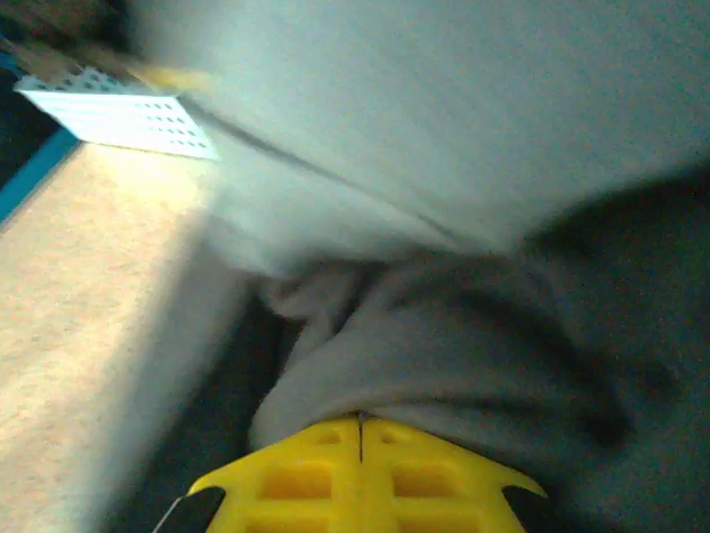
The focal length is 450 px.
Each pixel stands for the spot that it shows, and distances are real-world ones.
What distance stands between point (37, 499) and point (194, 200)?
0.863 ft

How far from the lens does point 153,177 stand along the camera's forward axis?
18.63 inches

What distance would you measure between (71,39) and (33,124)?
1.925 ft

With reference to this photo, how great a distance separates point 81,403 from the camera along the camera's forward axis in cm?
33.3

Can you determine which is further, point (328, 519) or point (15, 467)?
point (15, 467)

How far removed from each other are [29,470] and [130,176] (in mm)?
302

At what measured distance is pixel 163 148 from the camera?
476 mm

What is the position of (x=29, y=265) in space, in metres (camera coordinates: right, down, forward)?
(-0.338, -0.001, 0.459)

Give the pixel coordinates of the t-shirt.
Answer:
(445, 348)

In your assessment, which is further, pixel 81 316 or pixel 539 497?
pixel 81 316

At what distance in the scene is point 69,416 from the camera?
33.0cm

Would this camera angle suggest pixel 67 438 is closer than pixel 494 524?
No

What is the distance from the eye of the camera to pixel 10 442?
33.4cm

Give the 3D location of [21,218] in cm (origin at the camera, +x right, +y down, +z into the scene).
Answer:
(-39.1, -5.6, 51.9)

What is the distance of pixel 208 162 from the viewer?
454mm

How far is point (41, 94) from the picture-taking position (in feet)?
1.59

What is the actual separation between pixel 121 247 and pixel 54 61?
0.28 meters

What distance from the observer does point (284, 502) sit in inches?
2.37
